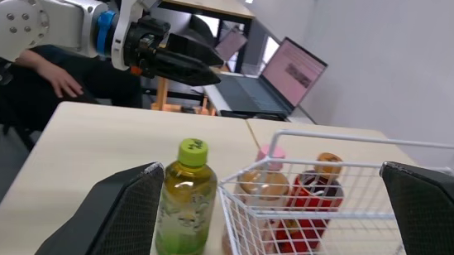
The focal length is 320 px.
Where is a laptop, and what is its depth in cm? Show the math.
Position in the image: (274, 93)
Edge pixels: (231, 109), (318, 58)
Size in the image = sqrt((318 - 231)^2 + (109 - 58)^2) = 101 px
Real size ≈ 35.7 cm
Distance = focal length * real size / size in the image = 320 * 35.7 / 101 = 113.1 cm
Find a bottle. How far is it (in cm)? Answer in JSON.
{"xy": [191, 182], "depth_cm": 32.7}
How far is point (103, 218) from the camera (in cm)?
6.4
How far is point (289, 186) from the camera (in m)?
0.353
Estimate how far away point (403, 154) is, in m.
0.753
